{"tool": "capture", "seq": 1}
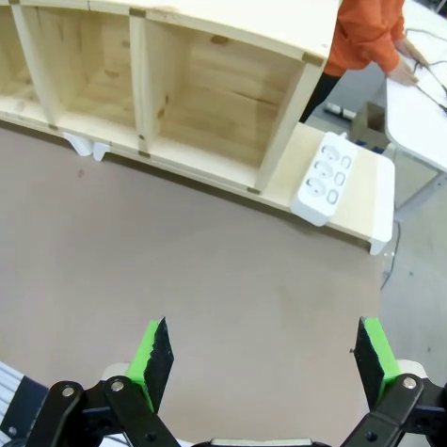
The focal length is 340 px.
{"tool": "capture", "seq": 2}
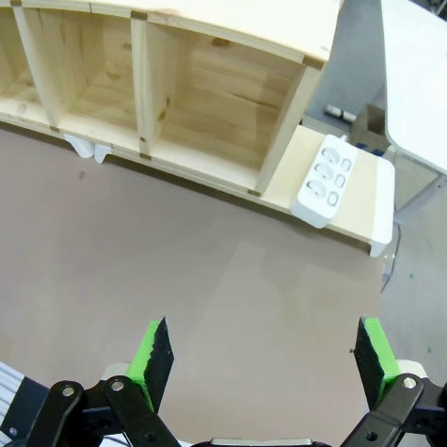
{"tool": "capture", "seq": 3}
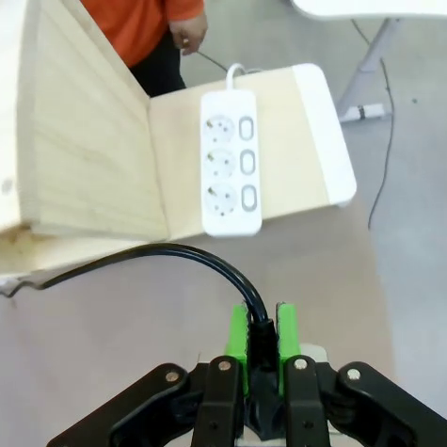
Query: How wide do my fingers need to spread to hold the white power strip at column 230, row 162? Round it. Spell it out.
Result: Seven centimetres.
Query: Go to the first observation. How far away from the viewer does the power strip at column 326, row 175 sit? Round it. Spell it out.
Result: Fifty-six centimetres.
